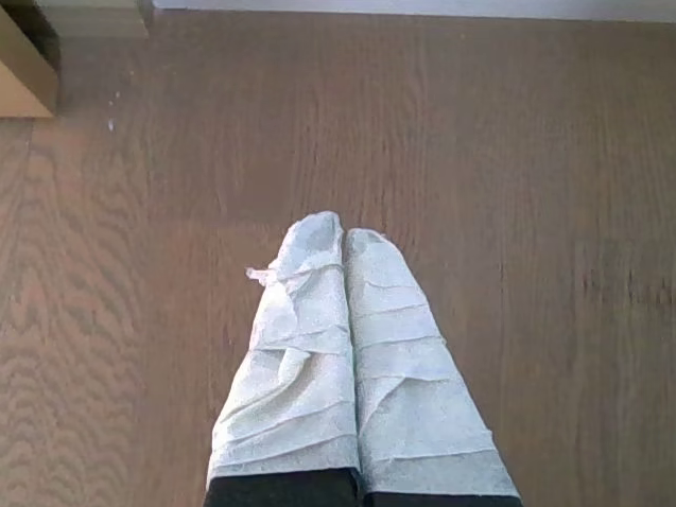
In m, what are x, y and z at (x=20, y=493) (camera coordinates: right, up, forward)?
(-0.285, -0.216, 0.584)

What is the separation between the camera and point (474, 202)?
65.6 cm

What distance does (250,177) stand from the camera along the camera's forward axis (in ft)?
2.136

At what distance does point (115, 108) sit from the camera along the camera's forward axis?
658mm

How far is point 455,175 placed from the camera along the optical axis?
661mm

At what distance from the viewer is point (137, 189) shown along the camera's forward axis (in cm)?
64.3

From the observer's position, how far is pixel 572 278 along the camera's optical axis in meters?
0.647

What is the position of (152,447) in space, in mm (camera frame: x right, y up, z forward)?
(-167, -173, 597)

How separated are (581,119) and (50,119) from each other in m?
0.511

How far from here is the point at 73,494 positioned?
586 millimetres

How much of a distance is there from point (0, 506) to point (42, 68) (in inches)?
15.66

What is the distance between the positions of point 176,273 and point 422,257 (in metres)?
0.228

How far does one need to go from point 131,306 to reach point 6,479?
19.2 cm

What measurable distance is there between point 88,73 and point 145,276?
21.5cm

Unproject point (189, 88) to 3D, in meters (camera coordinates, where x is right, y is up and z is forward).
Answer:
(-0.146, 0.162, 0.666)

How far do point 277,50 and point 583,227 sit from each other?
0.335 metres

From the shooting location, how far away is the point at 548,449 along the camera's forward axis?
0.616m

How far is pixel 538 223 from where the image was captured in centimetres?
65.5
